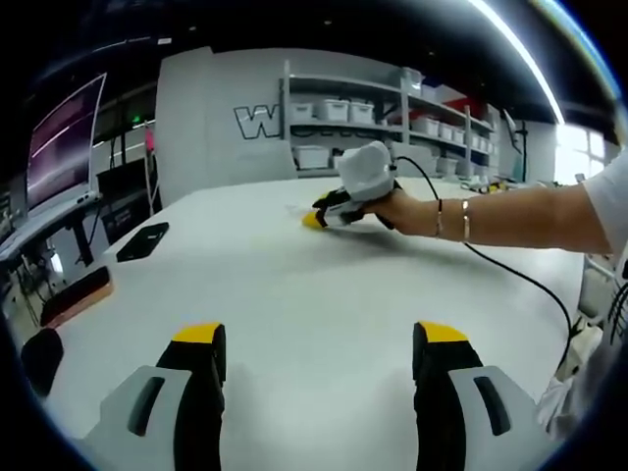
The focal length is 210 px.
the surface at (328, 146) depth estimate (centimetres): 266.1
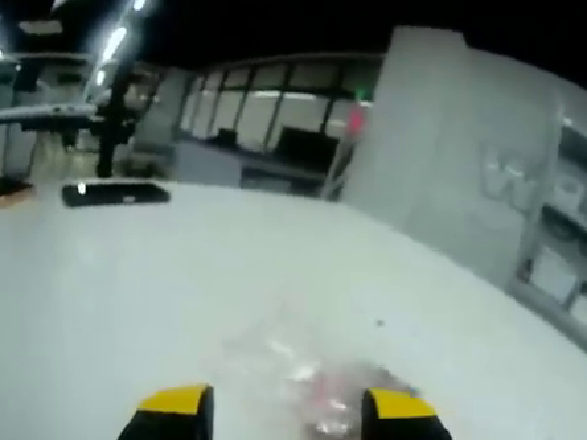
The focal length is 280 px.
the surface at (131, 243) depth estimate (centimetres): 24.8
